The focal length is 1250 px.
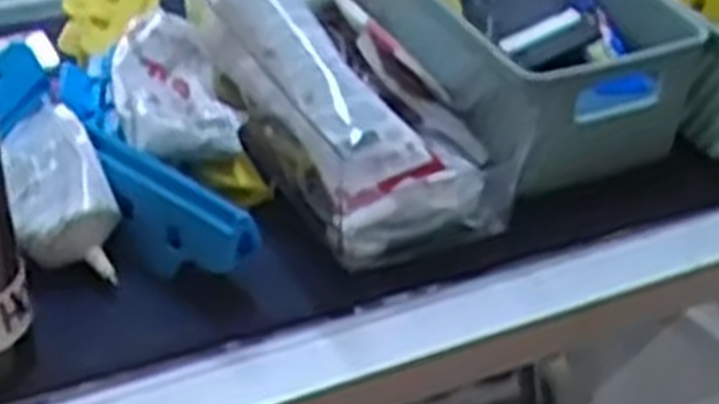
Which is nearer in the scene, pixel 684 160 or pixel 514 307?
pixel 514 307

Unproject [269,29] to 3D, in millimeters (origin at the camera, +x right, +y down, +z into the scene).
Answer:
(-40, -76, 555)

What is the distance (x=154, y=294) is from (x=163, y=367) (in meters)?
0.036

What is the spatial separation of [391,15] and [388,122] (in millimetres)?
78

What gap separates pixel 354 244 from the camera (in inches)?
20.22

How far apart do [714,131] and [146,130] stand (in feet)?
0.869

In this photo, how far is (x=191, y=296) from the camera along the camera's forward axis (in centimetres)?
51.4

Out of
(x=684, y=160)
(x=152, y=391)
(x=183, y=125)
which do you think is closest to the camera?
(x=152, y=391)

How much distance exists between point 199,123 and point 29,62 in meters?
0.087

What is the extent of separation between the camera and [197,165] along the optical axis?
554 millimetres

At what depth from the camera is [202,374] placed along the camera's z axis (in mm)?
489

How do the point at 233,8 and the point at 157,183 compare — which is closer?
the point at 157,183

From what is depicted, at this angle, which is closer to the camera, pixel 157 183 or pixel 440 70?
pixel 157 183

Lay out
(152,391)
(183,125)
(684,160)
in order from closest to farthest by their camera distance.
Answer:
(152,391) < (183,125) < (684,160)

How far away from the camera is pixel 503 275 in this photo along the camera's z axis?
533 mm

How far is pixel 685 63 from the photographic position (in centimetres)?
55.0

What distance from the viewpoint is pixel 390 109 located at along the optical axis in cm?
53.4

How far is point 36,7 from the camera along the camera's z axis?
686mm

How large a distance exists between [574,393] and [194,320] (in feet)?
1.737

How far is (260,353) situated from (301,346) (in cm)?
1.6

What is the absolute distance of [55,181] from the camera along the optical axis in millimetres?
515

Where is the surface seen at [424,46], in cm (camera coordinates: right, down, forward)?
(3.0, -7.1, 57.0)

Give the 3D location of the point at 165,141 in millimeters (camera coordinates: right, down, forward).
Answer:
(-82, -26, 532)
